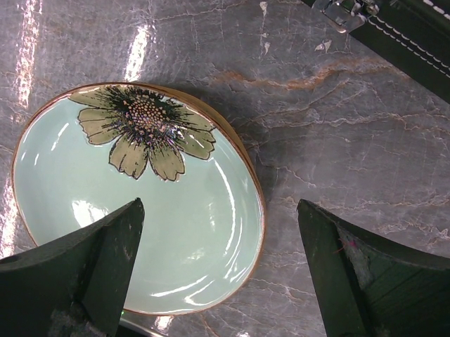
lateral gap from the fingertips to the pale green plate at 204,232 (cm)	left: 1.3
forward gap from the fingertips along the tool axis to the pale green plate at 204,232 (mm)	22
